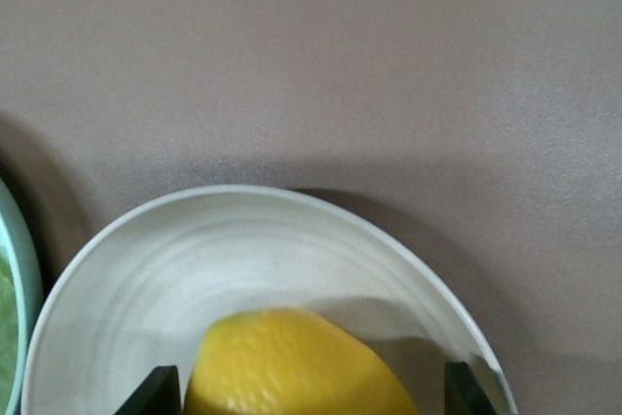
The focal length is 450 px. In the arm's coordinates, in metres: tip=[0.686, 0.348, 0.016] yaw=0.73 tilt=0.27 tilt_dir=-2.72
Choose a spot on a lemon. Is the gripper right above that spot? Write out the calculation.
Lemon: at (303, 400)
Where the gripper would land: (313, 370)
Gap right in the image ≈ 0.010 m (as if seen from straight overhead; perspective puts the point's pixel left of the landing spot)
Gap up in the image ≈ 0.006 m (as if seen from straight overhead; perspective puts the point's pixel below the landing spot)
Image right, in the arm's axes = (cos(yaw), sin(yaw)) = (cos(0.73), sin(0.73)) = (0.745, 0.667)
Image up, in the arm's axes = (-sin(yaw), cos(yaw)) = (-0.667, 0.745)
Move = gap right · image right + gap up · image up = 0.010 · (0.745, 0.667) + 0.006 · (-0.667, 0.745) = (0.003, 0.011) m
New position = tip + move = (0.686, 0.348) + (0.003, 0.011) = (0.689, 0.359) m
Length of the move = √(0.003² + 0.011²) = 0.011 m
Lined up (within 0.02 m)? 0.011 < 0.02, so yes
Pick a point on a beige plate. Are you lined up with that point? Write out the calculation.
Beige plate: at (177, 262)
Where the gripper would land: (313, 370)
Gap right in the image ≈ -0.059 m
Gap up in the image ≈ 0.036 m
Image right, in the arm's axes = (cos(yaw), sin(yaw)) = (cos(0.73), sin(0.73)) = (0.745, 0.667)
Image up, in the arm's axes = (-sin(yaw), cos(yaw)) = (-0.667, 0.745)
Move = gap right · image right + gap up · image up = -0.059 · (0.745, 0.667) + 0.036 · (-0.667, 0.745) = (-0.068, -0.013) m
New position = tip + move = (0.686, 0.348) + (-0.068, -0.013) = (0.618, 0.335) m
Length of the move = √((-0.068)² + (-0.013)²) = 0.069 m
Lined up (within 0.02 m)? 0.069 ≥ 0.02, so no
